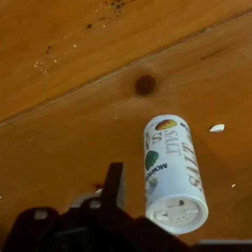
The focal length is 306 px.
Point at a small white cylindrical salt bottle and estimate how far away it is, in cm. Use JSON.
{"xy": [174, 164], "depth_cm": 21.5}
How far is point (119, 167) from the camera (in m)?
0.150
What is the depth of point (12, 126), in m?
0.261
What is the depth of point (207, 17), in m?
0.211
